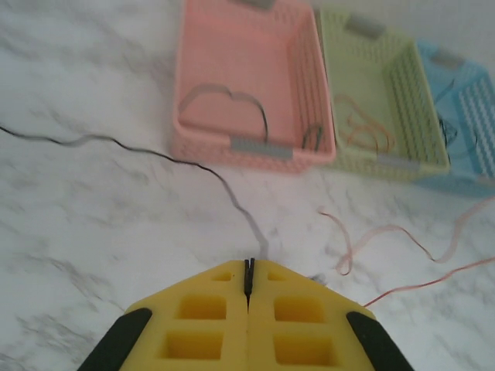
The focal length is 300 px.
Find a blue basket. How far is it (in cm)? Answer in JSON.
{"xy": [461, 86], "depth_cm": 67.3}
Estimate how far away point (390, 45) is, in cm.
58.1
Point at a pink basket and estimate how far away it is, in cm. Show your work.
Location: (251, 106)
Edges: (175, 86), (327, 86)
Size in the image = 327 - 175 = 152 px
True size ~ 22.0 cm
Depth = focal length * true size / size in the image = 300 * 22.0 / 152 = 43.4 cm
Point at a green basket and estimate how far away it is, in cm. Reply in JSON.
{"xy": [373, 66], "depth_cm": 61.7}
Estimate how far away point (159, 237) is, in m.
0.35
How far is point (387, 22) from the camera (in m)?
0.61
